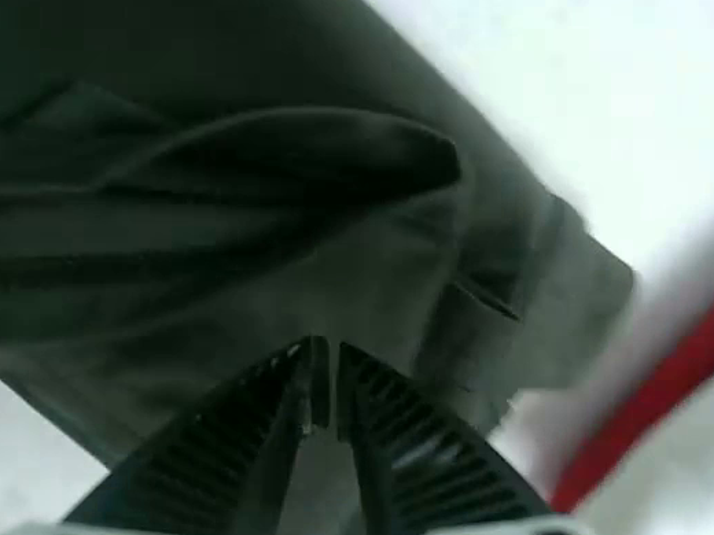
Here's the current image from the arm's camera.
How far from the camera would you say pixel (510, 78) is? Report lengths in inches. 6.0 inches.
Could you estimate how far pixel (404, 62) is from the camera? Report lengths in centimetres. 14.6 centimetres.
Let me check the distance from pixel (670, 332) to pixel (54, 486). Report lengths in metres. 0.171 metres.
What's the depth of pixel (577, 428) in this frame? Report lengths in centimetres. 17.6 centimetres.
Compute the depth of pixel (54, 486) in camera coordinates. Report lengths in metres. 0.163 metres.
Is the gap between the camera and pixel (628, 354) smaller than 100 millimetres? No.
